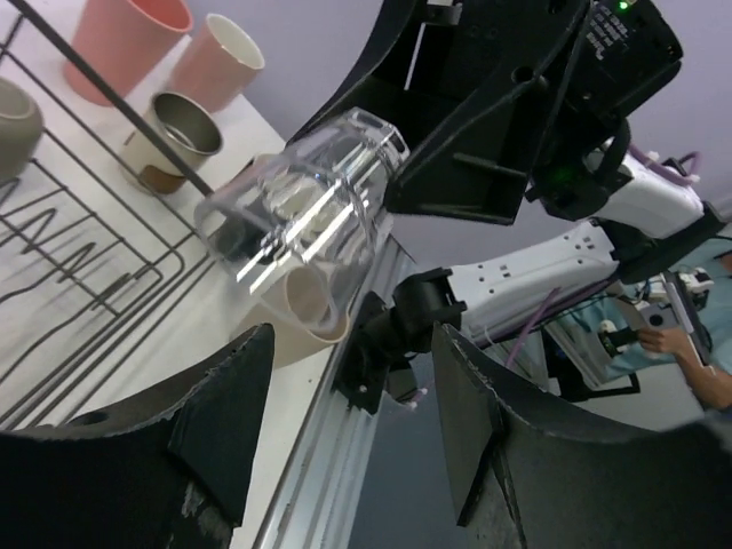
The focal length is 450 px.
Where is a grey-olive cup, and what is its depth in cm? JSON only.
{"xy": [21, 119], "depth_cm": 31.1}
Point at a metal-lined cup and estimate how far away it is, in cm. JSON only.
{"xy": [178, 120], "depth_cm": 46.3}
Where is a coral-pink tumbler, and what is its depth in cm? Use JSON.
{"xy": [122, 37], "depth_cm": 41.5}
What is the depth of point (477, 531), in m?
0.078
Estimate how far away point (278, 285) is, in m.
0.156
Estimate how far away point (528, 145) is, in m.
0.197
